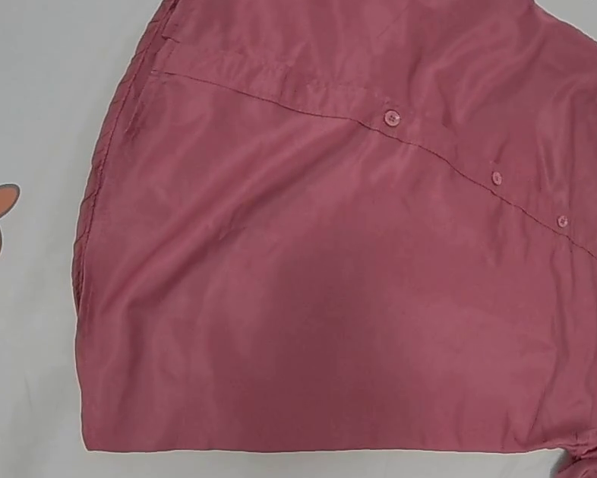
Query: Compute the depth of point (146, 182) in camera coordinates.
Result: 243 millimetres or so.
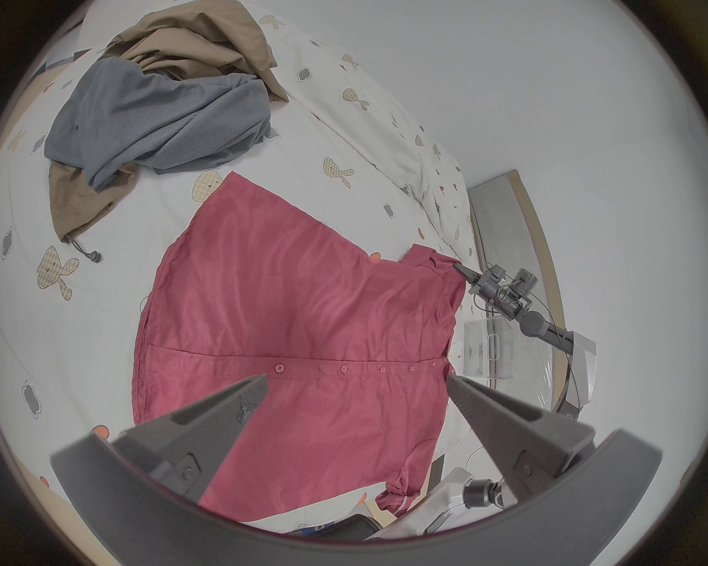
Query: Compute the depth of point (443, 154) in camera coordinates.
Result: 862 millimetres or so.
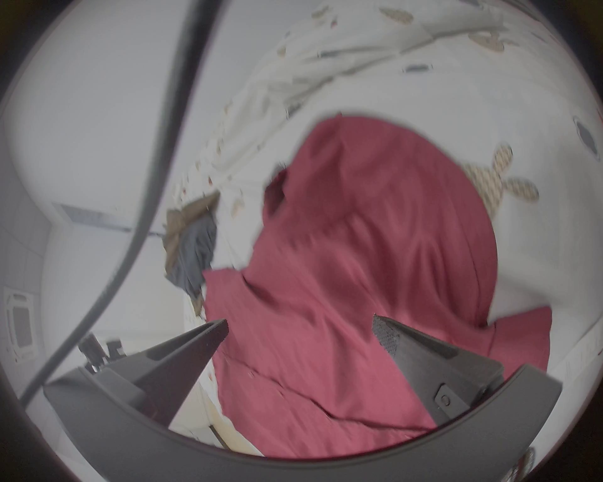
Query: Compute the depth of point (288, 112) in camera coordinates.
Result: 299 millimetres or so.
